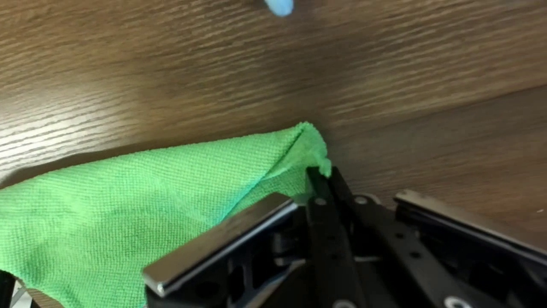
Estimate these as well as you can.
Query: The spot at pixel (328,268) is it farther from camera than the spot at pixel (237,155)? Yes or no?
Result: No.
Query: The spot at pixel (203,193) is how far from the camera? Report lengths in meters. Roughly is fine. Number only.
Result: 0.19
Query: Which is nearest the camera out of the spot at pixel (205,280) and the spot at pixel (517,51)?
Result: spot at pixel (205,280)
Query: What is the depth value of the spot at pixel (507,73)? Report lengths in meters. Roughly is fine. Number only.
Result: 0.16
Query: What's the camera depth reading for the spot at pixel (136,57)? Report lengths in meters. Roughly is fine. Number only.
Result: 0.17
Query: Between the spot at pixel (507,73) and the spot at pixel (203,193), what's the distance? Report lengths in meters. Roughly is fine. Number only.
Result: 0.17
